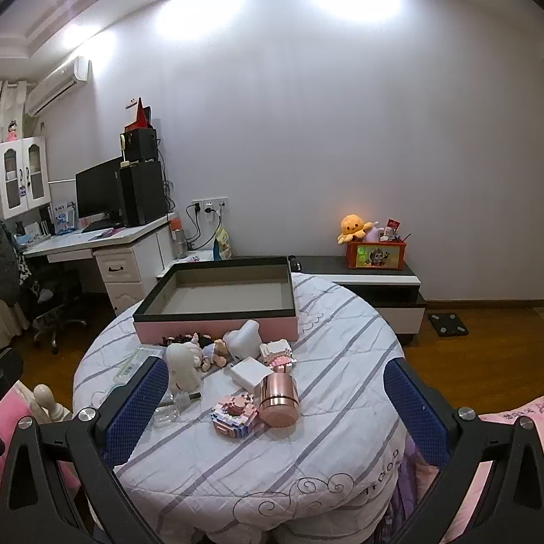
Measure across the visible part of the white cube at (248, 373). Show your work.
Real size ≈ 4.1 cm
Endpoints: (238, 384), (259, 362)
Apparent size = √((259 - 238)² + (384 - 362)²) = 30 px
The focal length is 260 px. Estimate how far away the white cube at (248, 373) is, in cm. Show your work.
Depth = focal length × real size / apparent size = 260 × 4.1 / 30 = 35.5 cm
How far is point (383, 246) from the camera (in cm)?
132.3
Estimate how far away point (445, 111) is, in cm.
106.8
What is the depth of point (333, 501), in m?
0.192
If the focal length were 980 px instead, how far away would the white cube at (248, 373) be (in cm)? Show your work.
Depth = focal length × real size / apparent size = 980 × 4.1 / 30 = 133.9 cm
